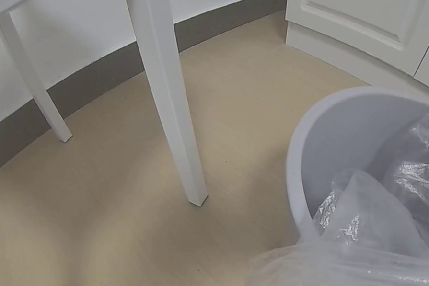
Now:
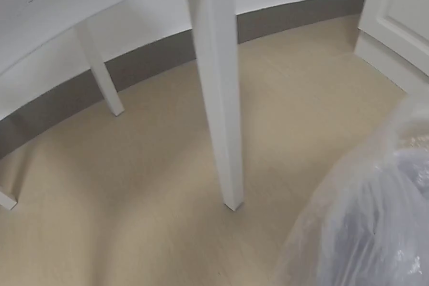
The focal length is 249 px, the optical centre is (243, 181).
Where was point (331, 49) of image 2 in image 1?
[264, 44]
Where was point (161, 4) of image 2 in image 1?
[98, 23]
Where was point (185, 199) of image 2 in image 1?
[149, 206]
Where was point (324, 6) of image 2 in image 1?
[251, 7]
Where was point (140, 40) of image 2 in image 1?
[78, 64]
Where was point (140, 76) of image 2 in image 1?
[84, 101]
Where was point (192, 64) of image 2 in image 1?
[133, 80]
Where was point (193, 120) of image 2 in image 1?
[143, 131]
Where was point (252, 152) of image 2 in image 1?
[207, 148]
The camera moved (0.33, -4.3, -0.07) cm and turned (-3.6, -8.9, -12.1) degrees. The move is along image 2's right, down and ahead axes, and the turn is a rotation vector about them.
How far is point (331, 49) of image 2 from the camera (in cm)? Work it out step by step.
Same point in image 1: (264, 44)
Lens distortion: too large to triangulate
Estimated depth ≈ 66.0 cm
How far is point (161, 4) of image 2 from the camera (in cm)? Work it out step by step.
Same point in image 1: (98, 23)
Lens distortion: too large to triangulate
Estimated depth ≈ 51.2 cm
